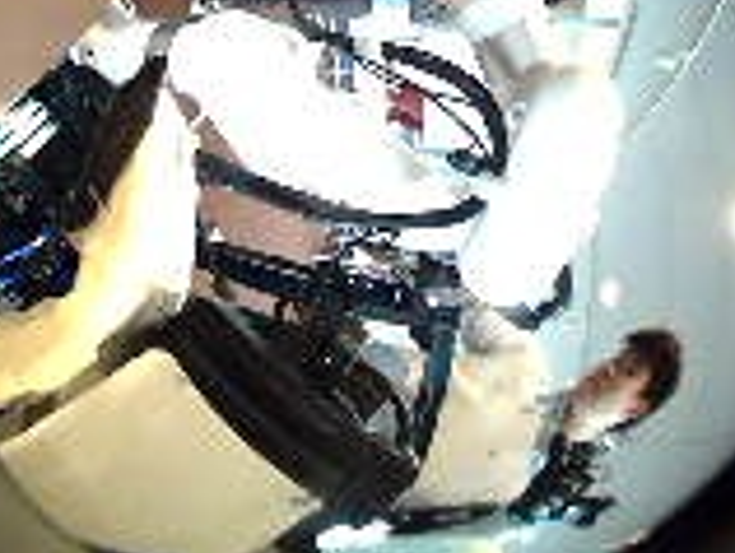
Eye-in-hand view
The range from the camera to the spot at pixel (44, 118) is 31.5 cm.
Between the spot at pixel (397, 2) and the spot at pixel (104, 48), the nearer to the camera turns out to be the spot at pixel (104, 48).
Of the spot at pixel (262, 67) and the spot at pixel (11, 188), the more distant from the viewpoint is the spot at pixel (11, 188).
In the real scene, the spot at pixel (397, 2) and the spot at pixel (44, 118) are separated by 131.0 cm, point to point.
